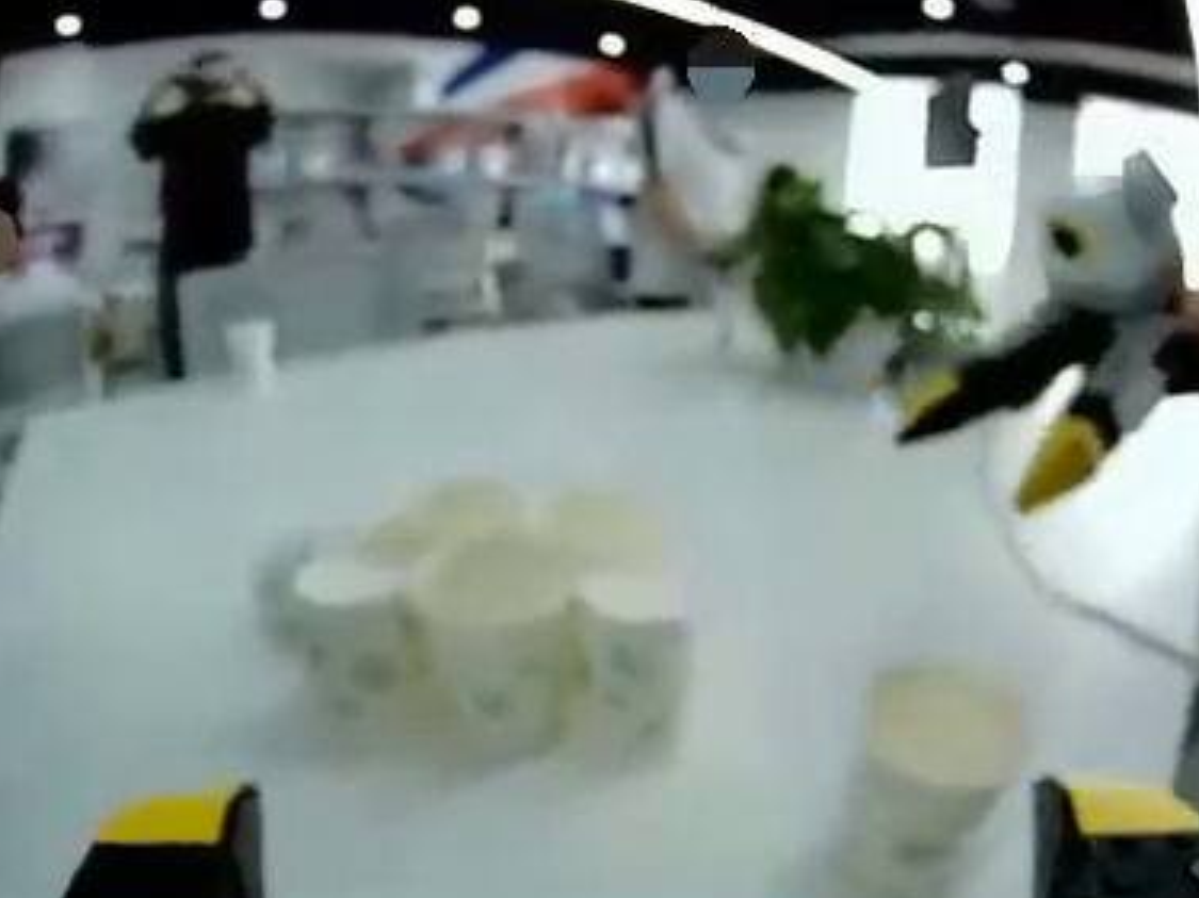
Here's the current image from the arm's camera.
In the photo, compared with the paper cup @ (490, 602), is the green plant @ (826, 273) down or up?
up
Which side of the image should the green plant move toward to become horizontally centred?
left
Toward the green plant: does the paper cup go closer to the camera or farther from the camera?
farther
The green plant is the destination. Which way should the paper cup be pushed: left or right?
right
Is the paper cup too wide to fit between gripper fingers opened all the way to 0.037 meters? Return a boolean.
True
